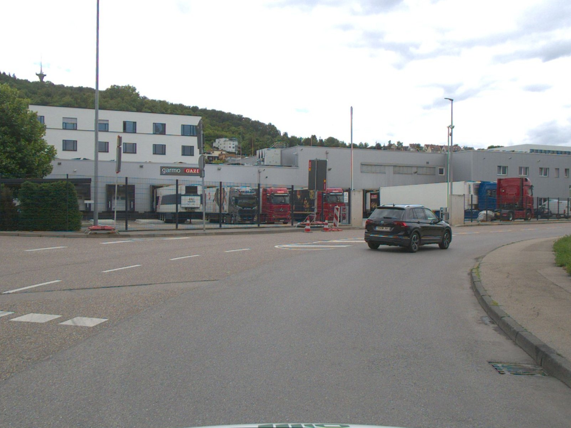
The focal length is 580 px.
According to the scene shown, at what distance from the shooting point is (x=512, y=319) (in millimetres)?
8038

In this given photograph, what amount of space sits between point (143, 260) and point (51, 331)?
25.5 feet

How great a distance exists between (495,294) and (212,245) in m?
11.1

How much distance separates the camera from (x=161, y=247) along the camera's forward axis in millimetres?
17885

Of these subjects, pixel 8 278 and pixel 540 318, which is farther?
pixel 8 278

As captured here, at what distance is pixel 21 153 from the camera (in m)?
36.5

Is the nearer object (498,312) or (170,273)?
(498,312)

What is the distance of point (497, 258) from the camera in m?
16.7

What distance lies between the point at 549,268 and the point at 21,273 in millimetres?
11987

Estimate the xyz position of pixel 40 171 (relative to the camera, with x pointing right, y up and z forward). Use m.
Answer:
(-16.03, 2.64, 37.36)

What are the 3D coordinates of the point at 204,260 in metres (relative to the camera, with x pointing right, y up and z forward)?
(-2.09, -1.16, 14.87)

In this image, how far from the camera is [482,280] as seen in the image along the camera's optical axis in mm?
12083

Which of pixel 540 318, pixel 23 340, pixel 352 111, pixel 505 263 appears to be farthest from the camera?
pixel 352 111

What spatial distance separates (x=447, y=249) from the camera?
22.1m

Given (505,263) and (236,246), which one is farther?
(236,246)

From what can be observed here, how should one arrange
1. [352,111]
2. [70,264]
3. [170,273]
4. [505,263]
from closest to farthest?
[170,273]
[70,264]
[505,263]
[352,111]

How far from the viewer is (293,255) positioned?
17.2 meters

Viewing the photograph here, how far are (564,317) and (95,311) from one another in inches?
255

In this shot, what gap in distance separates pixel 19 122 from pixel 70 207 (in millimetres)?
17738

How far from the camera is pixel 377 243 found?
67.9ft

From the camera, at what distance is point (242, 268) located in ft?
44.6

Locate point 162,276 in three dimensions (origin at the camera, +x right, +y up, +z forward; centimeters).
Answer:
(-252, -122, 1178)

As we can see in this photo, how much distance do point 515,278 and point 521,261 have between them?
380cm
